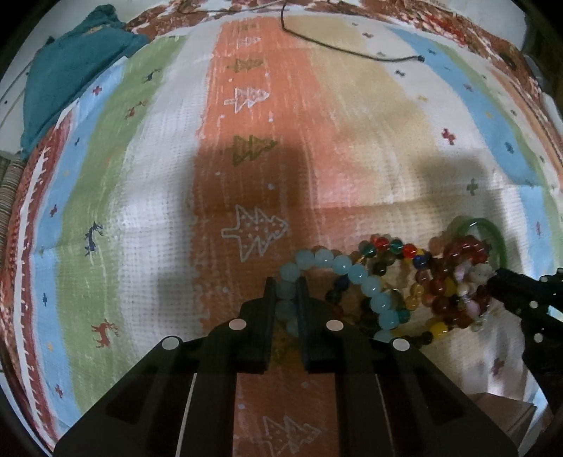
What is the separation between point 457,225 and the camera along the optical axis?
0.431ft

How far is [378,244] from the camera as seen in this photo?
4.95 inches

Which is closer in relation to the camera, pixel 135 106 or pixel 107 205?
pixel 107 205

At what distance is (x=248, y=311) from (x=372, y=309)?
6.8 cm

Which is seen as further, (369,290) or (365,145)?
(365,145)

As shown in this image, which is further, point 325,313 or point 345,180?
point 345,180

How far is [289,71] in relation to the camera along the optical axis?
18.3cm

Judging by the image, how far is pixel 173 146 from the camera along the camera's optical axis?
0.15 meters

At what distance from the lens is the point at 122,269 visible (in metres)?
0.12

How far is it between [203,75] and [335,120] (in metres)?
0.16

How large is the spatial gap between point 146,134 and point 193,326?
0.18 m

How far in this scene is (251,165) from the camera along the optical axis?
14.6 cm

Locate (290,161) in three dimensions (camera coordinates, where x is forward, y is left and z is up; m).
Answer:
(0.147, -0.004, 0.050)

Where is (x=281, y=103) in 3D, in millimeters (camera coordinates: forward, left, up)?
(167, 3, 113)

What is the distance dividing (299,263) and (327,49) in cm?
26.8

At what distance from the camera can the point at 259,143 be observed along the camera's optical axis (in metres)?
0.15

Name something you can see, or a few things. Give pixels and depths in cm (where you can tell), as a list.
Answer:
- light blue bead bracelet (355, 274)
- teal cloth (70, 70)
- striped cloth (158, 211): 13.6 cm
- multicoloured bead bracelet (387, 246)

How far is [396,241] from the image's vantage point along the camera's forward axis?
0.413 ft
